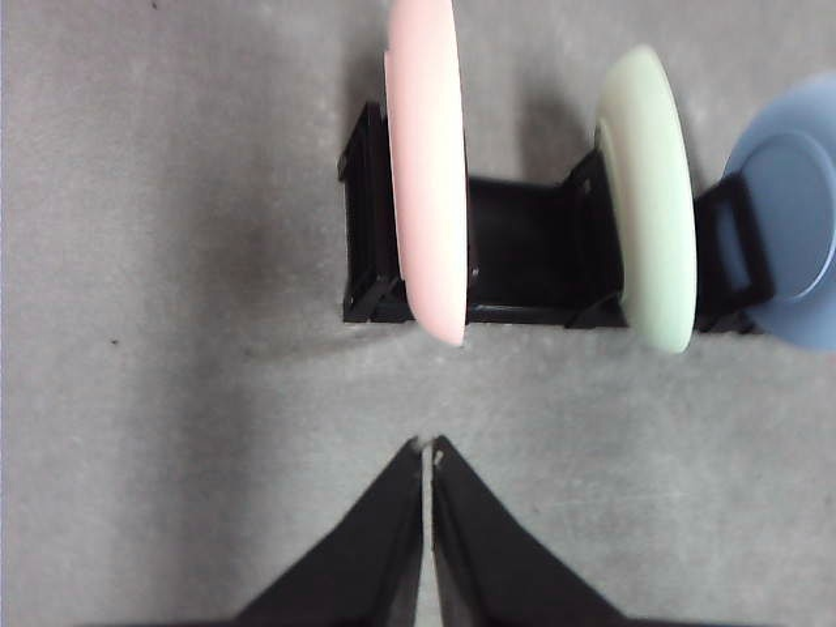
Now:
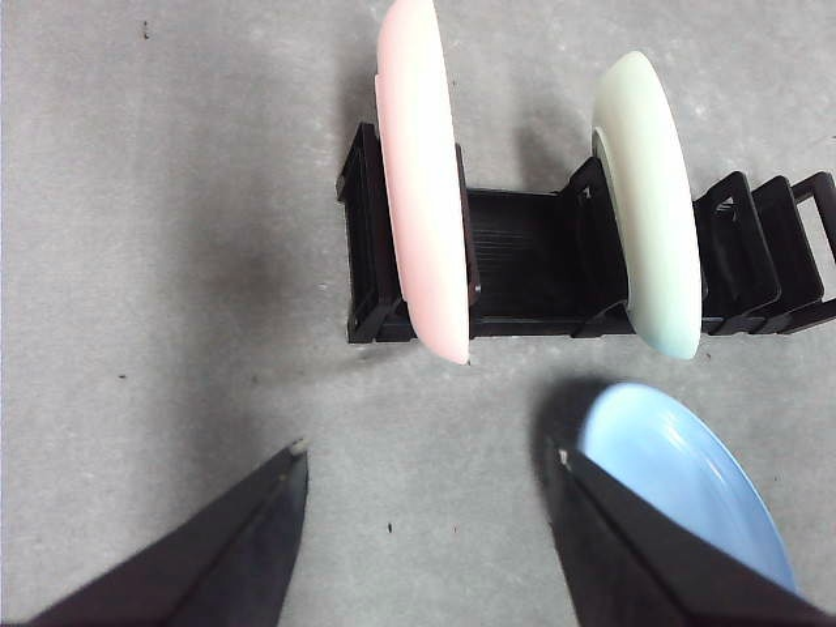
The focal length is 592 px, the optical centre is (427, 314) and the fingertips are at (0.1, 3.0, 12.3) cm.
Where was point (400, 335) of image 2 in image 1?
[395, 315]
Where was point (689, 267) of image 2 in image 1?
[685, 265]
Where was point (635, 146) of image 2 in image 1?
[638, 144]
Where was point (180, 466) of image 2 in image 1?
[170, 435]
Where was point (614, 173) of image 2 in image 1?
[616, 168]
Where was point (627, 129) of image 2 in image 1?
[631, 127]
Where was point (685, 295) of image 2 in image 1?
[679, 293]
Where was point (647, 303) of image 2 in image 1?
[641, 298]
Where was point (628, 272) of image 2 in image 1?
[624, 266]
